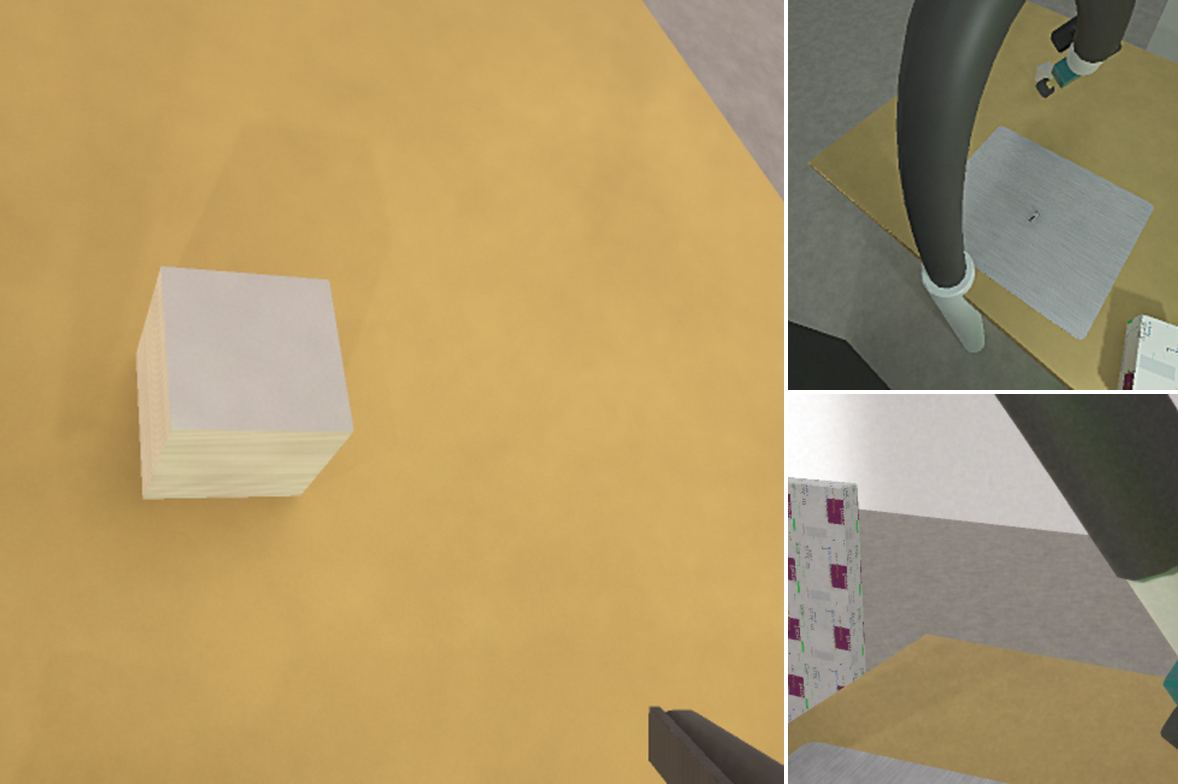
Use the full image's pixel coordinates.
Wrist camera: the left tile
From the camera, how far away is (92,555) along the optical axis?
181mm

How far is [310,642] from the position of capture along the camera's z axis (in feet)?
0.63

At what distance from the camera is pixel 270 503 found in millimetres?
203

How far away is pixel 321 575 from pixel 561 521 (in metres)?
0.07

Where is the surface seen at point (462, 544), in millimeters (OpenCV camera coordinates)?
(18, 39, 218)

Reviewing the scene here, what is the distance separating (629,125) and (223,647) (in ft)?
0.82

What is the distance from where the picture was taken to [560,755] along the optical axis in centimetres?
20.2

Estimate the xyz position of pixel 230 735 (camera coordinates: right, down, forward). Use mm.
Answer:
(-33, 71, 176)

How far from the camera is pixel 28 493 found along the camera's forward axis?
0.18m

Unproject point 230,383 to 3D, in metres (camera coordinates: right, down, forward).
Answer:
(-0.032, -0.002, 0.171)

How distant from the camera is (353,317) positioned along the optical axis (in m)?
0.24

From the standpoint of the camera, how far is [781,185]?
2.06 meters

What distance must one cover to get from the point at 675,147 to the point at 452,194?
11.1 centimetres

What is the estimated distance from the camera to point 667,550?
0.24 meters

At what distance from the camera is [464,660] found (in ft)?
0.67

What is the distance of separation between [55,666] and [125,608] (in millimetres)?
17
